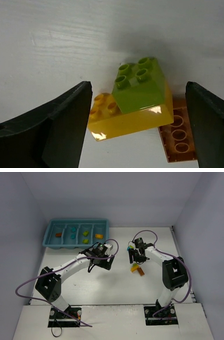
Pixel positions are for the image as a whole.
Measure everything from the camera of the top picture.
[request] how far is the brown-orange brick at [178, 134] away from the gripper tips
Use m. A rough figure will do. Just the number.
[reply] 0.08
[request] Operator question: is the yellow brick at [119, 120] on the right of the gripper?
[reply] No.
